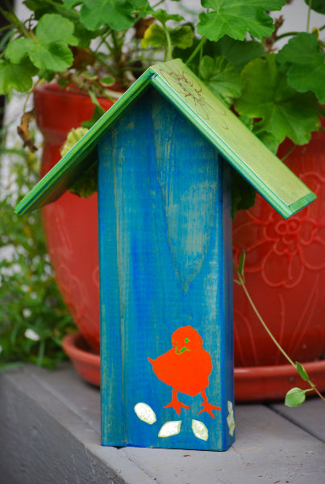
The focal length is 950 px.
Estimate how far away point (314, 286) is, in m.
0.84
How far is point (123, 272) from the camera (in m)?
0.73
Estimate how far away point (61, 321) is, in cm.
103.7
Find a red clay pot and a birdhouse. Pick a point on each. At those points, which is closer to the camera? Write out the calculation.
Red clay pot: pixel (70, 212), depth ≈ 87.8 cm
Birdhouse: pixel (168, 253), depth ≈ 71.7 cm
Comparison: 71.7 < 87.8
Closer: birdhouse
